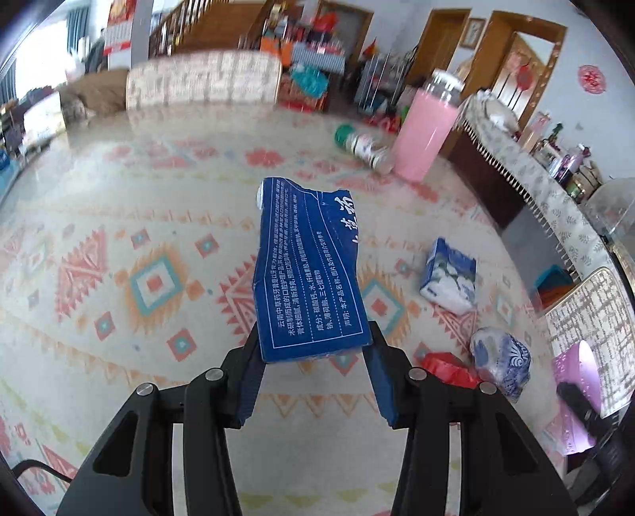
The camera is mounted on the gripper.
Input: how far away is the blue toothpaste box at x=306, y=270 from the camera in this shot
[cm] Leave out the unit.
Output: 10.6
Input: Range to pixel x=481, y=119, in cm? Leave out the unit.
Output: 100.6
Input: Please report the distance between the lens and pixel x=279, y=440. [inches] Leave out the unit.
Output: 4.8
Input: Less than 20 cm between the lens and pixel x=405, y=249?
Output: Nope
